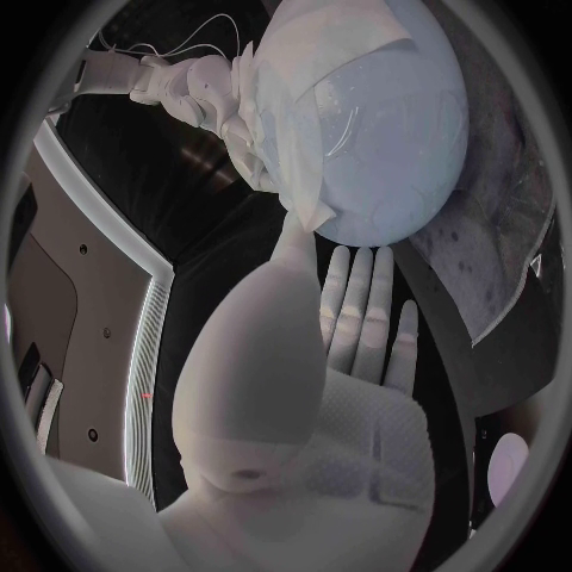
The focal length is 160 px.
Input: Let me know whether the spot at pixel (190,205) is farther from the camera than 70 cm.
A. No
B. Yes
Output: B
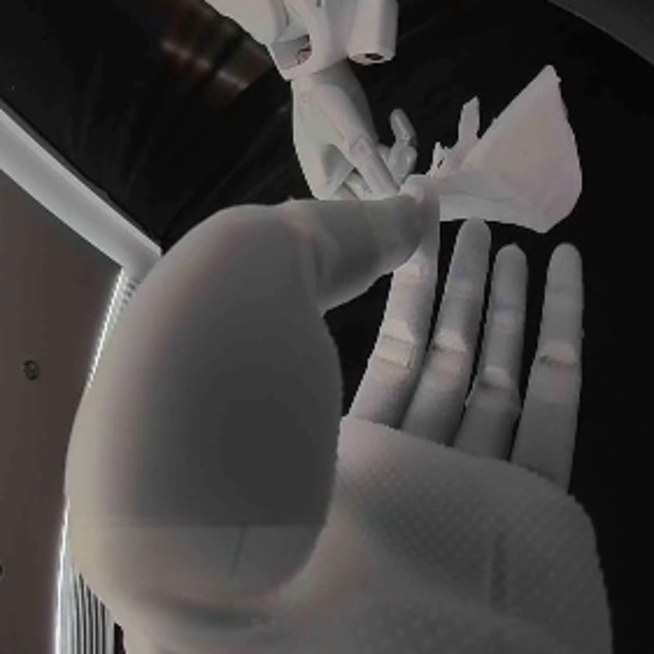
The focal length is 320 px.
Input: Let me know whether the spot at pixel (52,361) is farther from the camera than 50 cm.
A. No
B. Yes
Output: B
